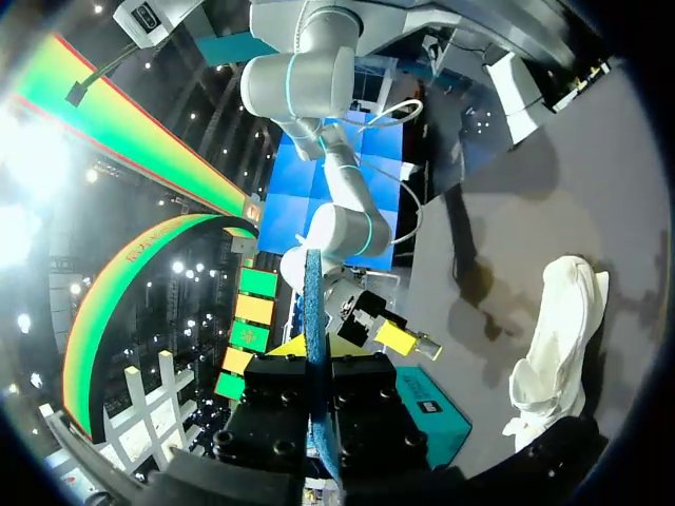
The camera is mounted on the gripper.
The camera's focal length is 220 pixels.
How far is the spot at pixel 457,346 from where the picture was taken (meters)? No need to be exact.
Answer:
The spot at pixel 457,346 lies at roughly 0.5 m from the camera.
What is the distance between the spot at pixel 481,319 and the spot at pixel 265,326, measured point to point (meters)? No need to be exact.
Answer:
The spot at pixel 265,326 lies at a distance from the spot at pixel 481,319 of about 7.3 m.
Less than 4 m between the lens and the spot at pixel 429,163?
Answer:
yes
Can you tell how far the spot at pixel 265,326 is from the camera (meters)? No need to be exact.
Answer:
The spot at pixel 265,326 lies at roughly 6.9 m from the camera.
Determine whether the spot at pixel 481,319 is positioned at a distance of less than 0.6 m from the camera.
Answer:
yes
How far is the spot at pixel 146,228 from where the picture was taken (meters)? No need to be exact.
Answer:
From the lens, the spot at pixel 146,228 is about 3.8 m away.
